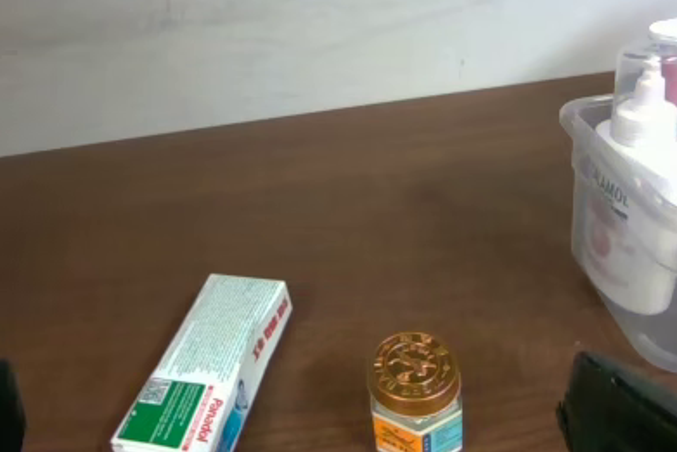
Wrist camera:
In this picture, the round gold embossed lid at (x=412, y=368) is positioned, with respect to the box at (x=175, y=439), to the right.
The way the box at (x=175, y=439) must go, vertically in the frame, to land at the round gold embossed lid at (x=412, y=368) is up.
